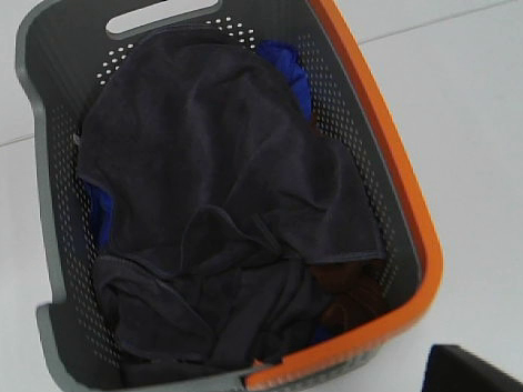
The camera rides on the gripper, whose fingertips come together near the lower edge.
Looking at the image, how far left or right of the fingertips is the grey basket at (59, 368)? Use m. 0.089 m to the left
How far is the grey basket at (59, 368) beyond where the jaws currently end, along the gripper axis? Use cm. 19.4 cm
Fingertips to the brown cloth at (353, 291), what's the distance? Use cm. 36.2 cm
